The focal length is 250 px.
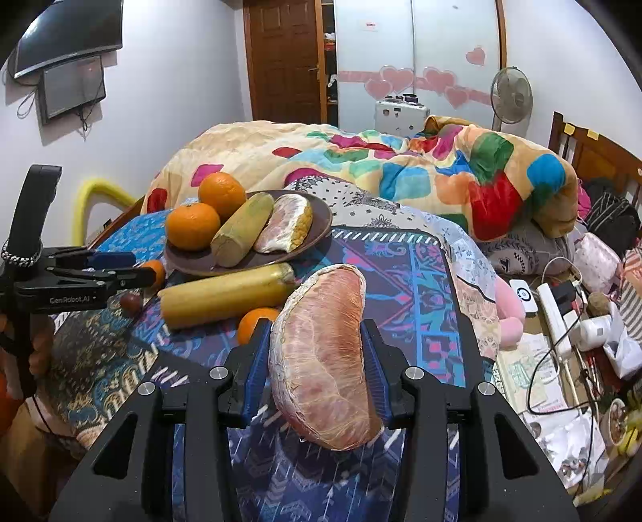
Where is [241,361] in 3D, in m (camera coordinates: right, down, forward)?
(-0.026, 0.035, 0.084)

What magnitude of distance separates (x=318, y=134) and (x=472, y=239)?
647 millimetres

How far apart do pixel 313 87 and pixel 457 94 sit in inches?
55.29

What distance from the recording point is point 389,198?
500 millimetres

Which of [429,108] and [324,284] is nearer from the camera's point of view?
[324,284]

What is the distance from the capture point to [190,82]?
4.599 ft

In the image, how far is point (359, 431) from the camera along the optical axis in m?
0.089

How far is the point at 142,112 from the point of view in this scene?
3.497 ft

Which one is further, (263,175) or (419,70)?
(419,70)

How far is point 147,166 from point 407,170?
1544mm

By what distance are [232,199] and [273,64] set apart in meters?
2.633

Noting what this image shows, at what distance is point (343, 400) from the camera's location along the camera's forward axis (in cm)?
9.3

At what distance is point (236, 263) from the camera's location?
21.7cm

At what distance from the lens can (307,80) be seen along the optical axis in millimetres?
2009

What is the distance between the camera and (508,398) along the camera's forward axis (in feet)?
0.809

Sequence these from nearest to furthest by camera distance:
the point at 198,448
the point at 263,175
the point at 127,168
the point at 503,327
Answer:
1. the point at 198,448
2. the point at 503,327
3. the point at 263,175
4. the point at 127,168

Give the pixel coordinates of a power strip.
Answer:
(556, 309)

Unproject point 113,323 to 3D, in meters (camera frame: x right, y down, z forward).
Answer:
(-0.197, 0.056, 0.181)
